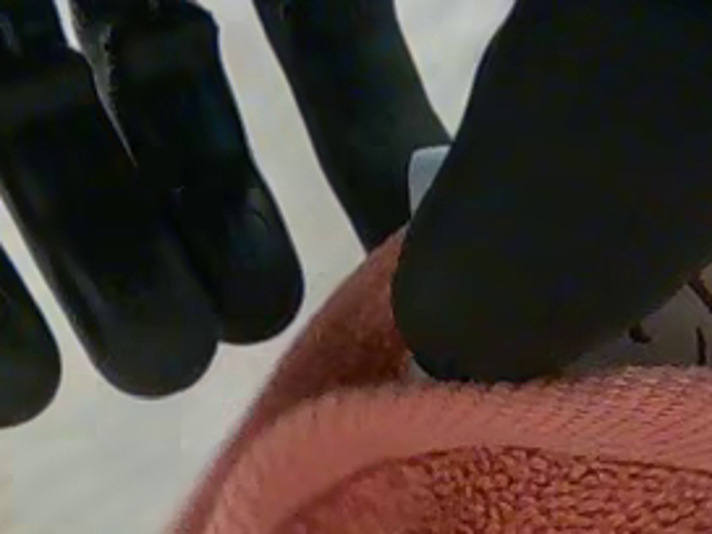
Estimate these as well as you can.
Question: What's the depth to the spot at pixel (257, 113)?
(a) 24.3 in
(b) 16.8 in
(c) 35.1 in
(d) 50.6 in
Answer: (a) 24.3 in

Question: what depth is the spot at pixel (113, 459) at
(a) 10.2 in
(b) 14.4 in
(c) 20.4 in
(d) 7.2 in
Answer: (c) 20.4 in

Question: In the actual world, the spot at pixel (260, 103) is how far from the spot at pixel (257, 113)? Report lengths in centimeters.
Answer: 0.8 cm

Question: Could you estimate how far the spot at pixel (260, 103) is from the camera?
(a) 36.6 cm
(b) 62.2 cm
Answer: (b) 62.2 cm

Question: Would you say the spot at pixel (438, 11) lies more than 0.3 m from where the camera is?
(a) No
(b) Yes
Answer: (b) Yes

